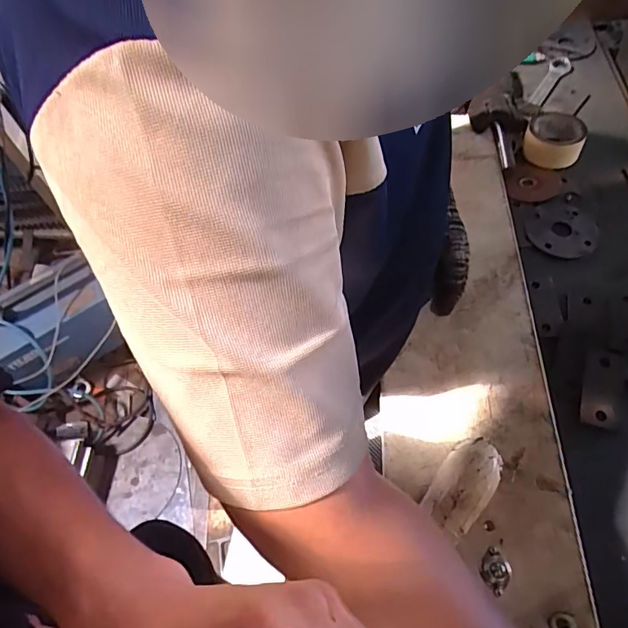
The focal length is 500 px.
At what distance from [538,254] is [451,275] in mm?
182

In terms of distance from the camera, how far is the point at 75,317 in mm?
1537

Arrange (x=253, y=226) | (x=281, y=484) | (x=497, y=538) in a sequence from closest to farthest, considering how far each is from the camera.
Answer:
(x=253, y=226)
(x=281, y=484)
(x=497, y=538)

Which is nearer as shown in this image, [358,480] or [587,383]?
[358,480]

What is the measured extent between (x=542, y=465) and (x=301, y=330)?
47.2cm

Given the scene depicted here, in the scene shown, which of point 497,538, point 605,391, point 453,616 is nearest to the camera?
point 453,616

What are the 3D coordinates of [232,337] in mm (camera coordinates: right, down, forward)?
(-37, 11, 230)

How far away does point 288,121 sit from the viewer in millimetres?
320

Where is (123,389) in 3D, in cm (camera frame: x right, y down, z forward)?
(-64.1, 25.4, 167.9)

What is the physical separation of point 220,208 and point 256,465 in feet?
0.425

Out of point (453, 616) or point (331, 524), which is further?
point (453, 616)

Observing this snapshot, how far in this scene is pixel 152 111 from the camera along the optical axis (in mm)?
192

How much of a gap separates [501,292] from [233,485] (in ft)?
1.867

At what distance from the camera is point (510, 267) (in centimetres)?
73.6

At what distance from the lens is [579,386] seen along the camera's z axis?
24.97 inches

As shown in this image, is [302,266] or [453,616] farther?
[453,616]

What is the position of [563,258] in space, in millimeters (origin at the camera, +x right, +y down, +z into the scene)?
(378, -84, 758)

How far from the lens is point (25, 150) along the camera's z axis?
151.7 centimetres

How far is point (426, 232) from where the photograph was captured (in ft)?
1.710

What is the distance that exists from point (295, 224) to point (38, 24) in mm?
140

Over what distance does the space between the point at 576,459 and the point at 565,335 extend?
0.551ft

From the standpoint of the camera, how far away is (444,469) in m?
0.572

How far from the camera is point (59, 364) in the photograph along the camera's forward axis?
1.666 metres
